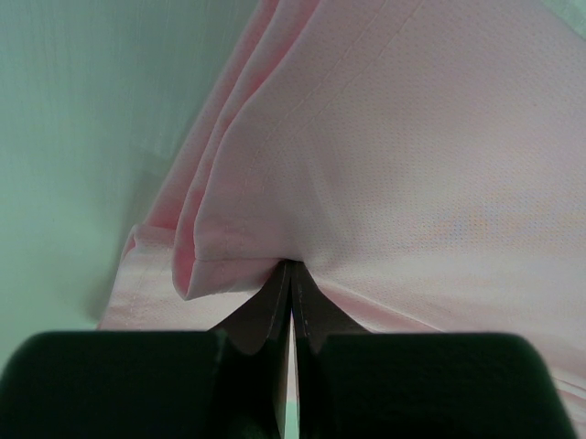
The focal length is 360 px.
For this image, determine the depth of the point at (x=539, y=336). (in cm) Just the number.

17.3

Find the distance between the point at (x=560, y=326) and the camera. (in cm) Just the number.

16.5

Say the depth of the point at (x=389, y=141). (in cm) Just the number.

10.7

Is the point at (x=357, y=30) nearer to the point the photo was taken from than the point at (x=472, y=342)?

No

What's the camera depth reading for the point at (x=13, y=174)? (in cm) Just the number.

12.1

How far away does the point at (x=16, y=162) sit from the point where this was shot? (in cm) Just the number.

11.7

Next, the distance between the point at (x=389, y=141) and the point at (x=13, y=174). (in cm) Just the number.

12.5

Kindly provide the distance between the point at (x=539, y=336) and the point at (x=560, y=326). (in cm) Just the number.

1.1

